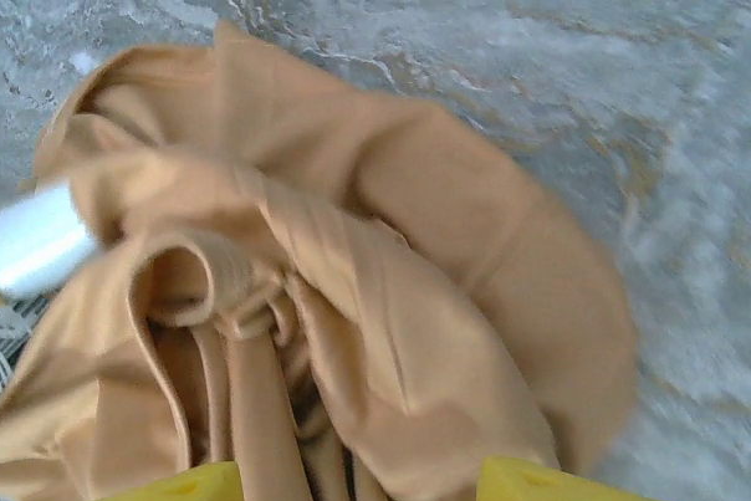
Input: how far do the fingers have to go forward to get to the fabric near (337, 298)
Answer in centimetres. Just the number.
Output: 6.3
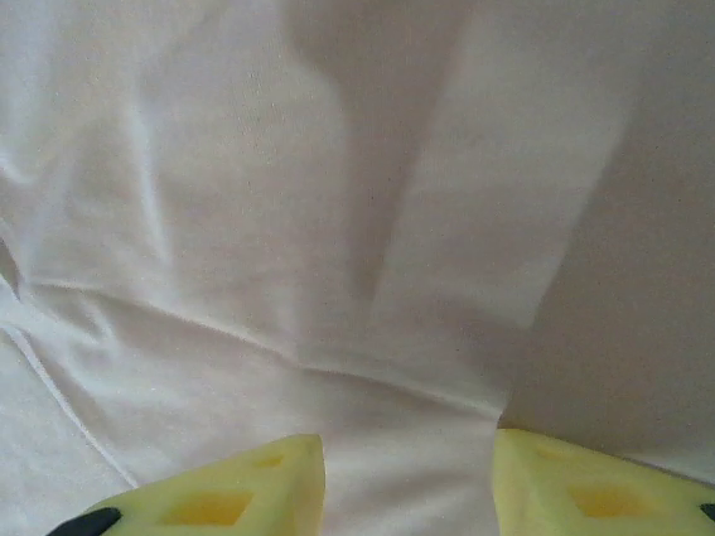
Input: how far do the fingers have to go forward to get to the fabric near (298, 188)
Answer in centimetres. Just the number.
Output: 2.1
